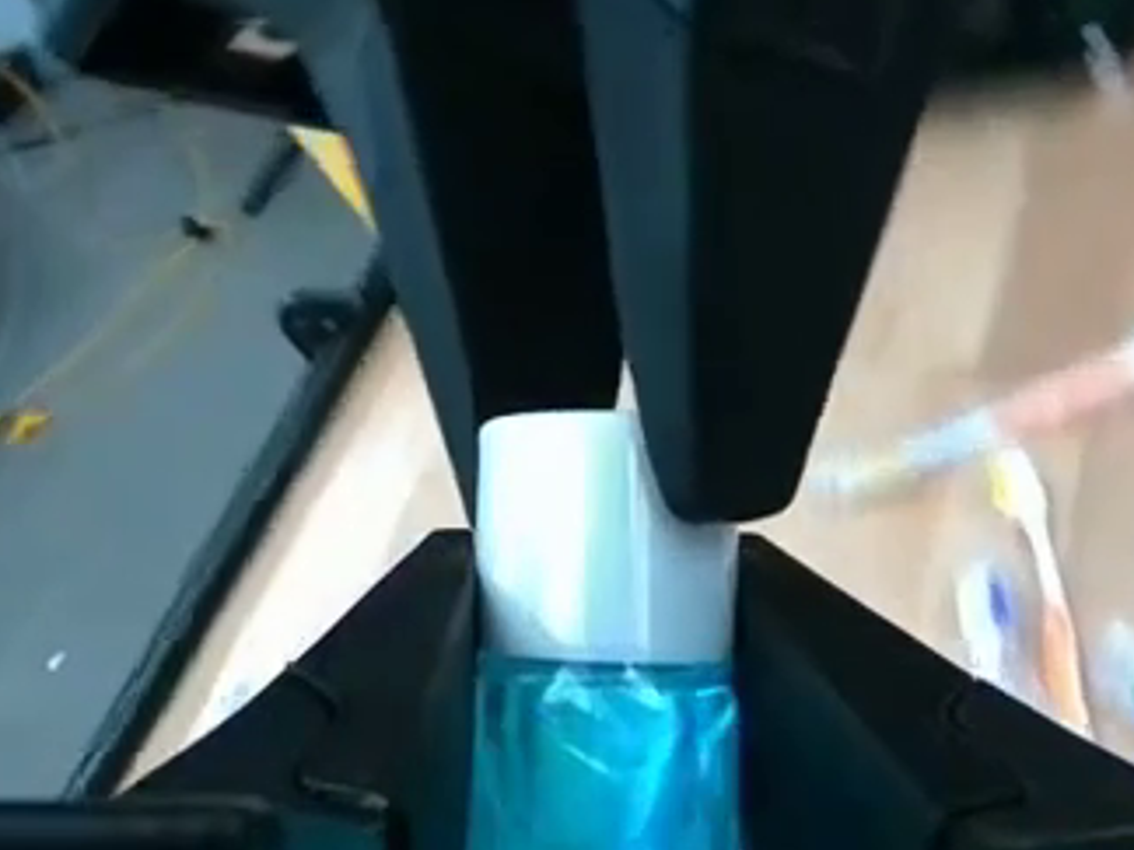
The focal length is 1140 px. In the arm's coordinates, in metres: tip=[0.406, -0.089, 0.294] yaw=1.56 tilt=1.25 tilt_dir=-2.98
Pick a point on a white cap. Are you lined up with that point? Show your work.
White cap: at (607, 578)
Where the gripper would land if lowered straight down: (587, 583)
Offset right in the picture ~ 0.006 m
Offset up in the picture ~ -0.011 m
Picture right, in the arm's axes = (cos(yaw), sin(yaw)) = (cos(1.56), sin(1.56)) = (0.011, 1.000)
Picture up, in the arm's axes = (-sin(yaw), cos(yaw)) = (-1.000, 0.011)
Move = offset right * picture right + offset up * picture up = 0.006 * (0.011, 1.000) + (-0.011) * (-1.000, 0.011) = (0.011, 0.006) m
New position = tip + move = (0.406, -0.089) + (0.011, 0.006) = (0.417, -0.083) m
Length of the move = sqrt(0.011**2 + 0.006**2) = 0.013 m
Lined up (within 0.02 m)? 0.013 < 0.02, so yes
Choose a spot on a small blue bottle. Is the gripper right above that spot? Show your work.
Small blue bottle: at (600, 844)
Where the gripper would land if lowered straight down: (587, 583)
Offset right in the picture ~ -0.001 m
Offset up in the picture ~ -0.027 m
Picture right, in the arm's axes = (cos(yaw), sin(yaw)) = (cos(1.56), sin(1.56)) = (0.011, 1.000)
Picture up, in the arm's axes = (-sin(yaw), cos(yaw)) = (-1.000, 0.011)
Move = offset right * picture right + offset up * picture up = -0.001 * (0.011, 1.000) + (-0.027) * (-1.000, 0.011) = (0.027, -0.001) m
New position = tip + move = (0.406, -0.089) + (0.027, -0.001) = (0.433, -0.090) m
Length of the move = sqrt(0.027**2 + (-0.001)**2) = 0.027 m
Lined up (within 0.02 m)? 0.027 >= 0.02, so no
